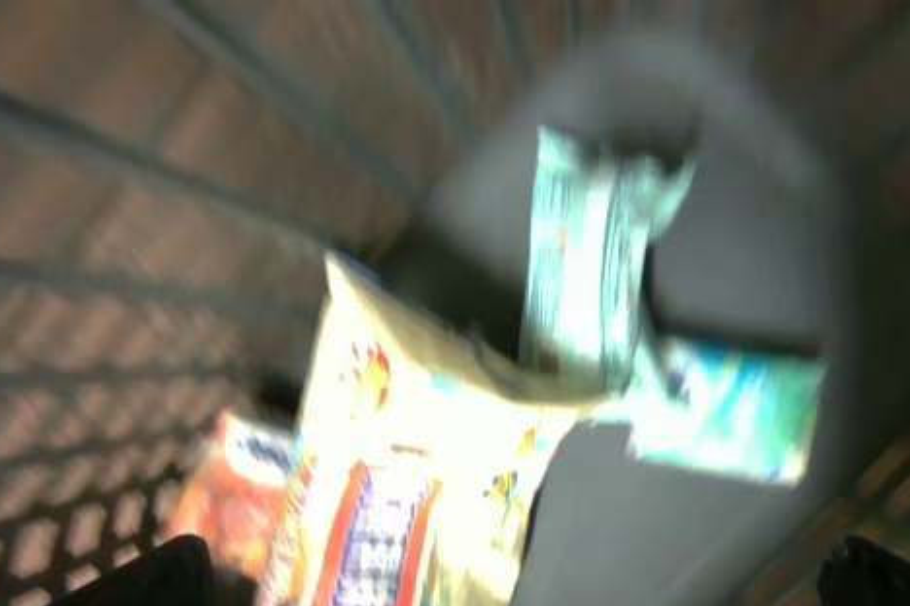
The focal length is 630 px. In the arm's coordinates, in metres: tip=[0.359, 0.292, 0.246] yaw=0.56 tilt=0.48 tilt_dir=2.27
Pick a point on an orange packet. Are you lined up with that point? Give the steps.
Orange packet: pixel (234, 484)
Spot straight below the gripper: (537, 432)
Error right in the picture ≈ -0.147 m
Error up in the picture ≈ -0.029 m
Picture right, in the arm's axes = (cos(yaw), sin(yaw)) = (cos(0.56), sin(0.56)) = (0.847, 0.531)
Picture up, in the arm's axes = (-sin(yaw), cos(yaw)) = (-0.531, 0.847)
Move = error right × picture right + error up × picture up = -0.147 × (0.847, 0.531) + (-0.029) × (-0.531, 0.847) = (-0.109, -0.103) m
New position = tip + move = (0.359, 0.292) + (-0.109, -0.103) = (0.250, 0.189) m
Distance to move = √((-0.109)² + (-0.103)²) = 0.150 m
Lined up (within 0.02 m)? 0.150 ≥ 0.02, so no
